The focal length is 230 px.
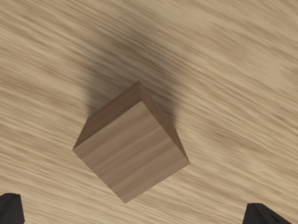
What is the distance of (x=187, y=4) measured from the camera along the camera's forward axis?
0.486 feet

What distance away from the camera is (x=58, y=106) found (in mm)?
166

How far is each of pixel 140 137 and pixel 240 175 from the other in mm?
120

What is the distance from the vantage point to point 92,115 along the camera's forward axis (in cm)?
16.5

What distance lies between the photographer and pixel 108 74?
0.526 ft

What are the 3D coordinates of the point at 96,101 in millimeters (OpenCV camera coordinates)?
(-39, -8, 167)

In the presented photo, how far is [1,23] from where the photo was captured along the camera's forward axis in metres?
0.144

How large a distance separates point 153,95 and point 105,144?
2.32 inches

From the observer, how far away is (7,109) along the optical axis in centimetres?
16.4

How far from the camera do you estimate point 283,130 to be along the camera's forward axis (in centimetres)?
18.6

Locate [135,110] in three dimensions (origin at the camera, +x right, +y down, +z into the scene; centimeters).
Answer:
(-0.7, 0.0, 12.0)

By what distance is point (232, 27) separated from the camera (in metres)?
0.155

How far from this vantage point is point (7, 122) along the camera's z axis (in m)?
0.168

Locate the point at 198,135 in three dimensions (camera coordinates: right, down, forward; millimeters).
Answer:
(40, 19, 183)
